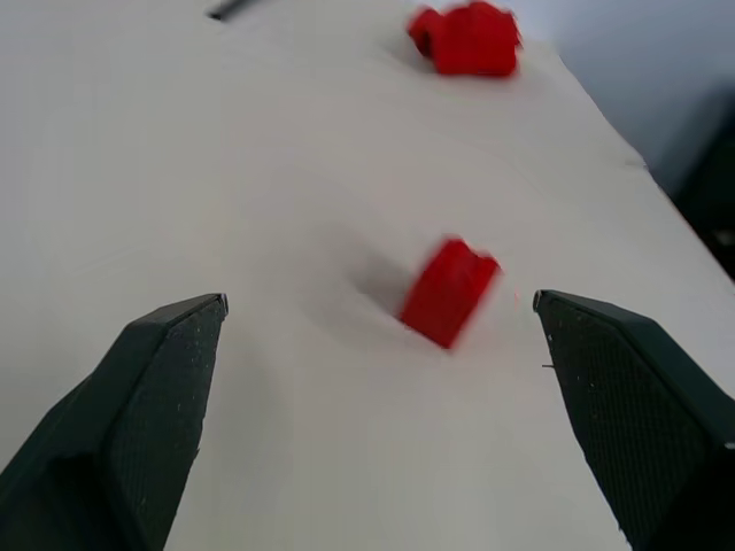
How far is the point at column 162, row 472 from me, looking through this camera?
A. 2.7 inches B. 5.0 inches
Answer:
A
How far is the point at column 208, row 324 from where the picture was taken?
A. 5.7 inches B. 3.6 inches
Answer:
B
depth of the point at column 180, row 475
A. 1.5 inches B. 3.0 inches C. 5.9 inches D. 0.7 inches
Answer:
B
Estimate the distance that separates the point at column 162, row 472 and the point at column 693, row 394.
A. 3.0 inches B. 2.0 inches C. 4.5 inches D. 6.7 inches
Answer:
A
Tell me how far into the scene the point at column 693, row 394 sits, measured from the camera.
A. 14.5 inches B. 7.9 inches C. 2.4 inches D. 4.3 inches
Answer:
C
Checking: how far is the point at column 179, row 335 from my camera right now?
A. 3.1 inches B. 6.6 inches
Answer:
A
